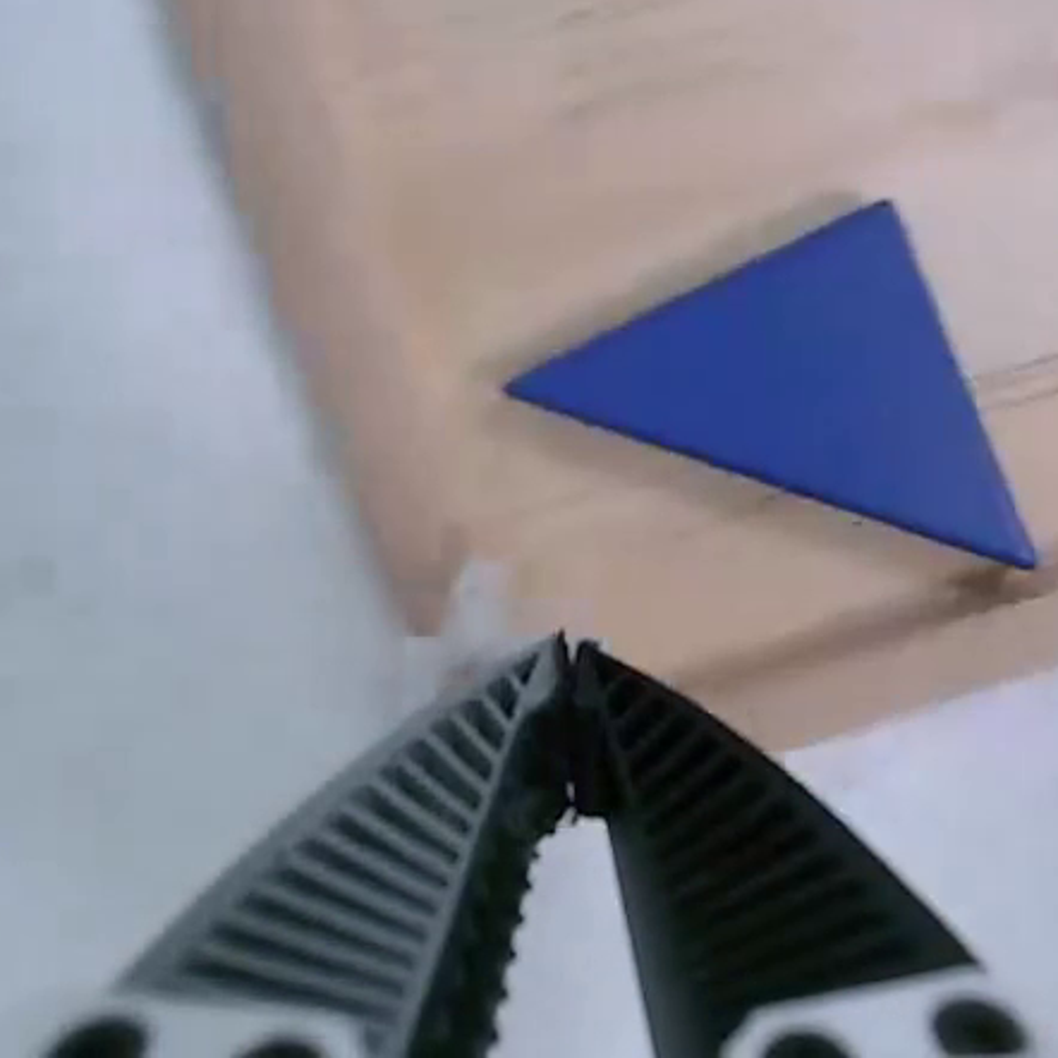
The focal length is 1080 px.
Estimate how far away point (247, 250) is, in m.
0.13
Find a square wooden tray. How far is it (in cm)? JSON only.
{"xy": [506, 125], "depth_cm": 12.4}
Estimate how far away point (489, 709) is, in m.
0.11
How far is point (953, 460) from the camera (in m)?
0.13
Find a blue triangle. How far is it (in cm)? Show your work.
Position in the image: (805, 374)
Endpoints: (768, 481), (859, 209)
Apparent span = √((859 − 768)² + (481 − 209)²) = 287 px
True span ≈ 3.3 cm
Depth = focal length × true span / apparent span = 1080 × 3.3 / 287 = 12.4 cm
